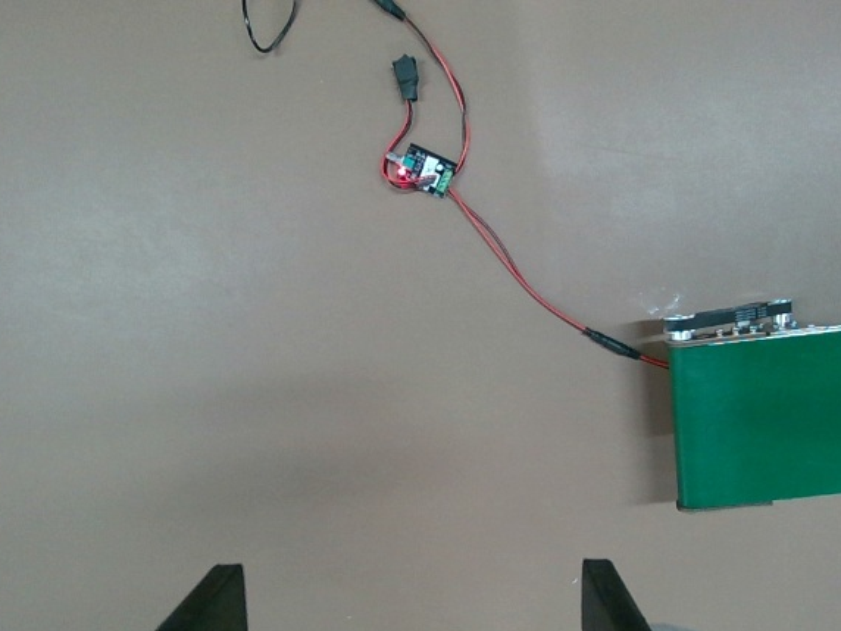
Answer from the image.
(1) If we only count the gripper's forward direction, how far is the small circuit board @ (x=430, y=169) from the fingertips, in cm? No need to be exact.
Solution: 39
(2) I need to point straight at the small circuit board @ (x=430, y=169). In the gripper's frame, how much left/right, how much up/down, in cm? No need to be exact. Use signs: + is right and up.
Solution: (-1, 21)
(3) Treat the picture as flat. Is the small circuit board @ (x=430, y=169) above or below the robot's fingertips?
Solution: above
